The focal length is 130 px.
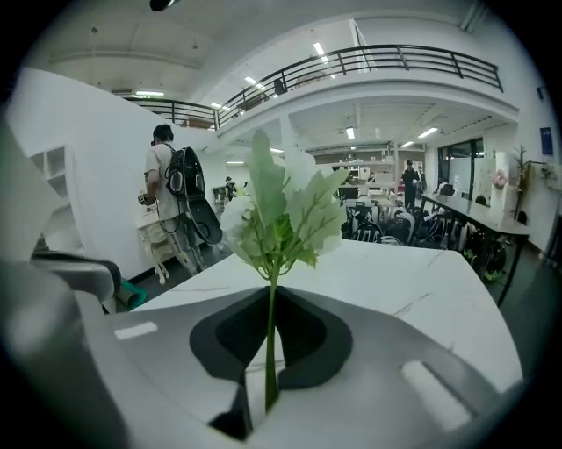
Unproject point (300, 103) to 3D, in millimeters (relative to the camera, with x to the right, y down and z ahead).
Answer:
(440, -2343, 2095)

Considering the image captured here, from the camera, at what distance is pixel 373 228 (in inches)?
49.45

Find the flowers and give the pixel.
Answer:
[276, 224]

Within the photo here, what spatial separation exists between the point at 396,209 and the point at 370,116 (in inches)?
96.97

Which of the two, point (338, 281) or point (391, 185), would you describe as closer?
point (338, 281)

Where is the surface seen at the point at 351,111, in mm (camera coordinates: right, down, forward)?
(1653, -2495, 2255)

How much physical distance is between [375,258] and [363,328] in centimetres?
21.5

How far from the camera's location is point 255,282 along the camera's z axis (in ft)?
0.960

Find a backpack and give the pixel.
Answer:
(187,174)

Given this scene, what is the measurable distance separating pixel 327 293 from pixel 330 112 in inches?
137.19

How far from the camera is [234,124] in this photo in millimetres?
2985

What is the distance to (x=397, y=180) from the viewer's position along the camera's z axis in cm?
178.2

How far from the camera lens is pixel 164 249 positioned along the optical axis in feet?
4.291

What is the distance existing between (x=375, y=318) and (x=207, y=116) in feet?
18.128

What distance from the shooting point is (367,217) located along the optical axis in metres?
1.600

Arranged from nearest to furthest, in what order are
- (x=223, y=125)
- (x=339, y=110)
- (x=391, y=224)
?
(x=391, y=224)
(x=339, y=110)
(x=223, y=125)

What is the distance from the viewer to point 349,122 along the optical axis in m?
2.892

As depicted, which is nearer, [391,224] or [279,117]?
[391,224]

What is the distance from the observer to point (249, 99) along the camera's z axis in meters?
2.812
